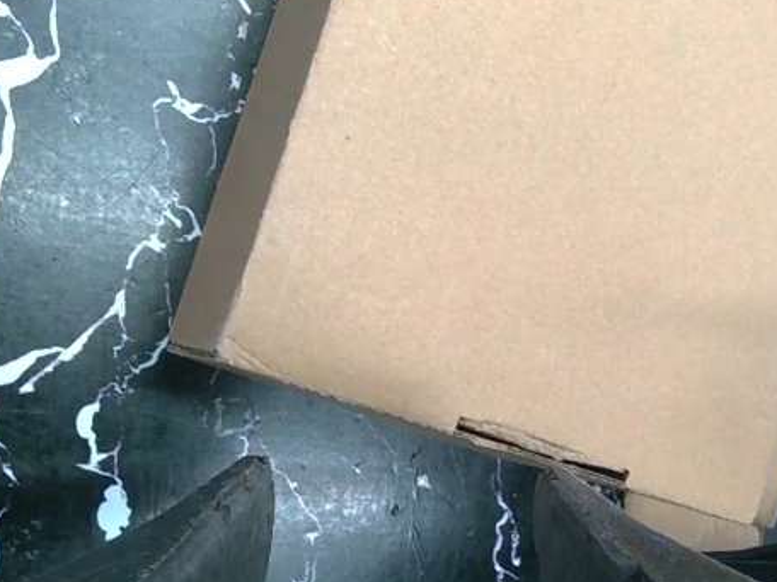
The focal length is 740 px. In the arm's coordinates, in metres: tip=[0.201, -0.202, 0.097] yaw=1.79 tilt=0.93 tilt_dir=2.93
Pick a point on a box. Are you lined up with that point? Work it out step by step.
Box: at (523, 244)
Going straight down, the gripper lands at: (270, 434)
Offset right in the image ≈ 0.044 m
Offset up in the image ≈ 0.053 m
Image right, in the arm's axes = (cos(yaw), sin(yaw)) = (cos(1.79), sin(1.79)) = (-0.217, 0.976)
Image up, in the arm's axes = (-sin(yaw), cos(yaw)) = (-0.976, -0.217)
Move = offset right × image right + offset up × image up = 0.044 × (-0.217, 0.976) + 0.053 × (-0.976, -0.217) = (-0.061, 0.031) m
Goal = tip + move = (0.201, -0.202) + (-0.061, 0.031) = (0.140, -0.171) m
Distance to move = √((-0.061)² + 0.031²) = 0.068 m
Lined up (within 0.02 m)? 0.068 ≥ 0.02, so no
